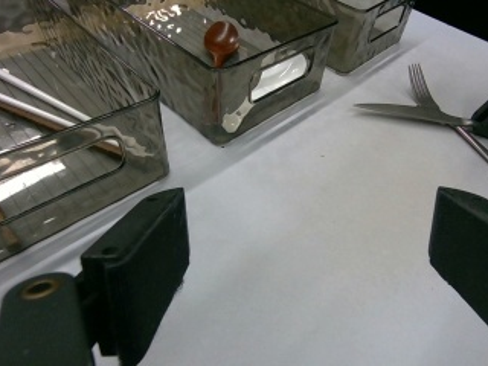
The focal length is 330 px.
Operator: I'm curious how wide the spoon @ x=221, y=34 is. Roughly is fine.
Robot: 37 mm.
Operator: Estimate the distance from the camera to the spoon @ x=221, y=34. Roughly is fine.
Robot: 370 mm.
